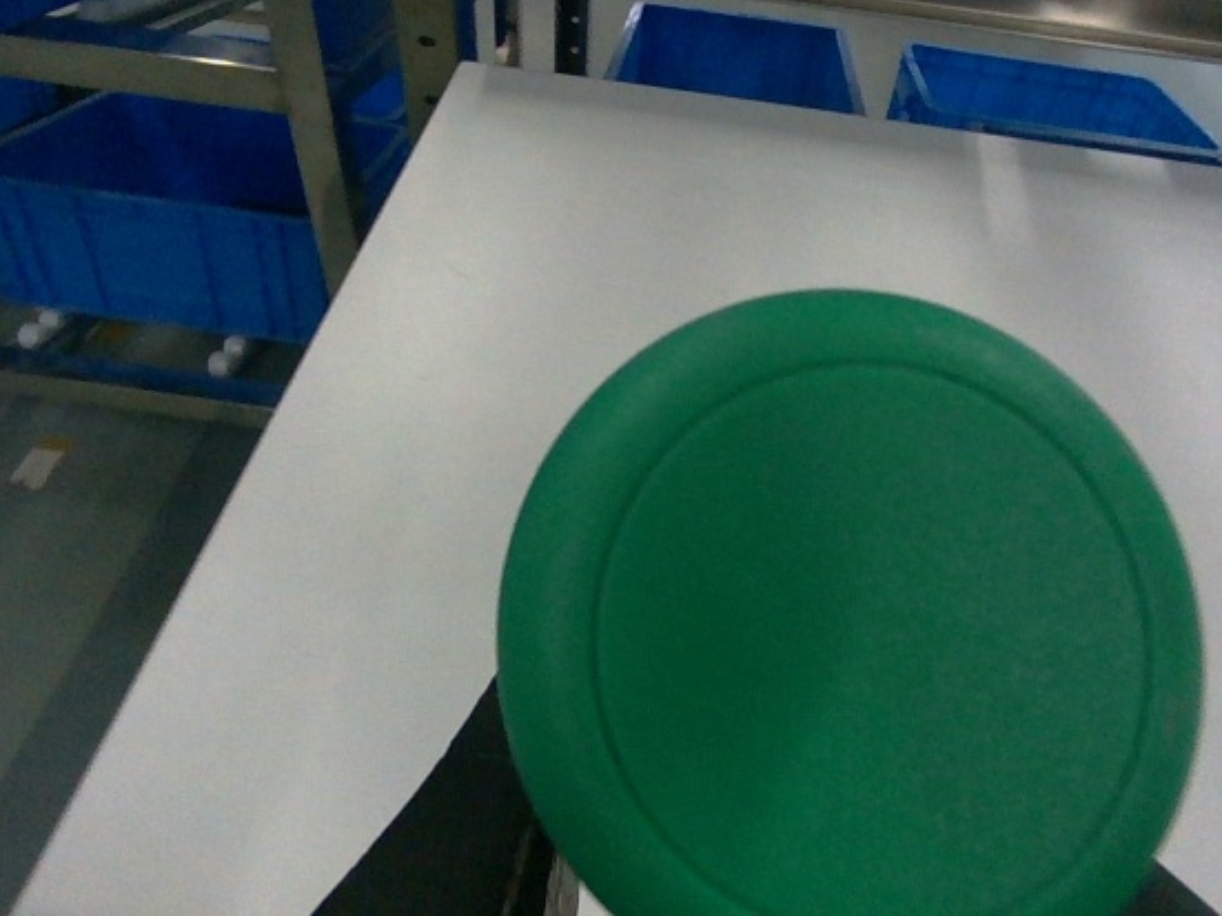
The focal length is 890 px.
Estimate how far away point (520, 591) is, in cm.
6.8
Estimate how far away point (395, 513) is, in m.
0.34
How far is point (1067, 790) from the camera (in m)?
0.06
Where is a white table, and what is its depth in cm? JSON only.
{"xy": [646, 207], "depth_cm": 48.7}
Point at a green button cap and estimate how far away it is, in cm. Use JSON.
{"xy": [857, 604], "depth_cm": 6.6}
